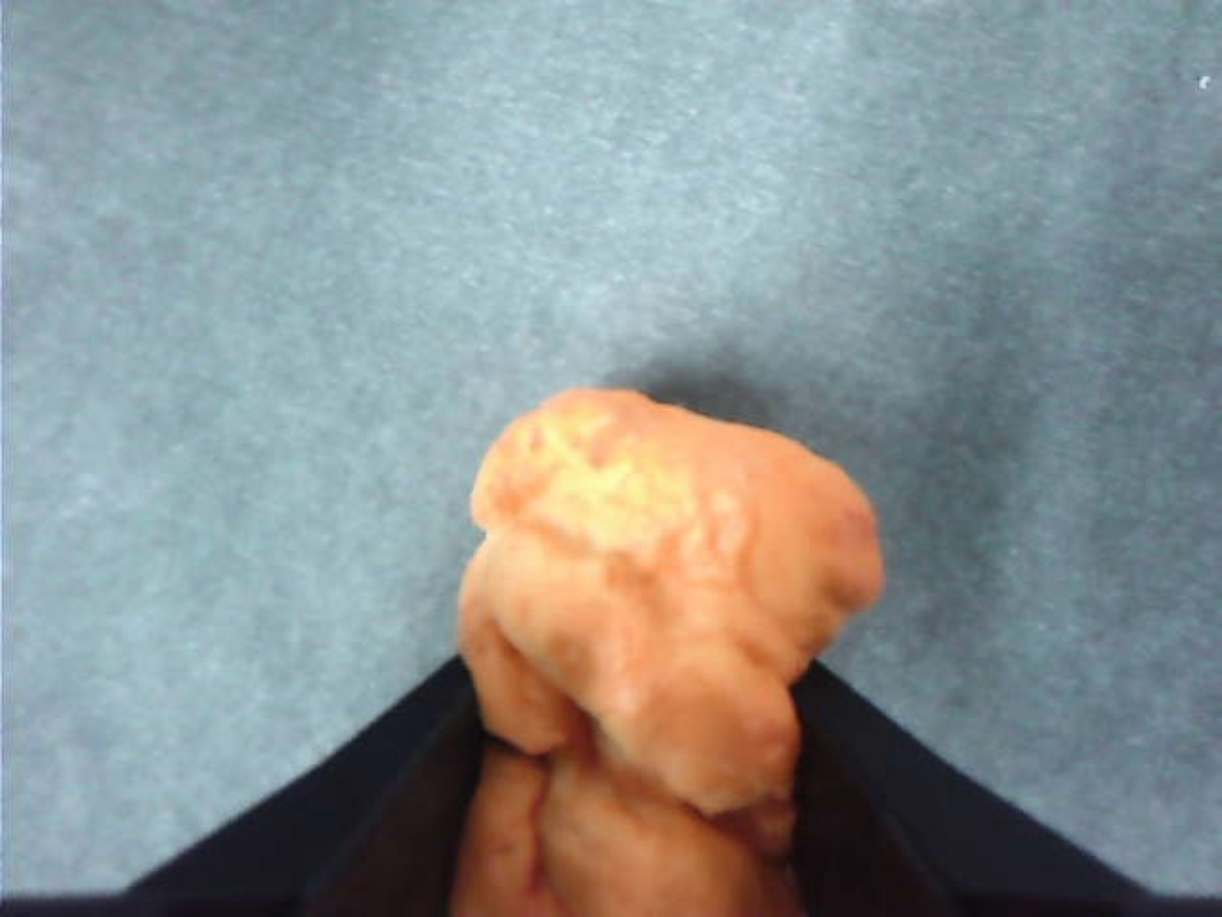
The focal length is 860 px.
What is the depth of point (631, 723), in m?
0.086
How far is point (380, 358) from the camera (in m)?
0.146
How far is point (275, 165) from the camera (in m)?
0.151
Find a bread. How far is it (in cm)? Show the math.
Pixel: (671, 574)
Edge pixels: (461, 650), (810, 661)
Size in the image = √((810 - 461)² + (661 - 650)²) = 349 px
Real size ≈ 4.0 cm
Distance = focal length · real size / size in the image = 860 · 4.0 / 349 = 9.9 cm
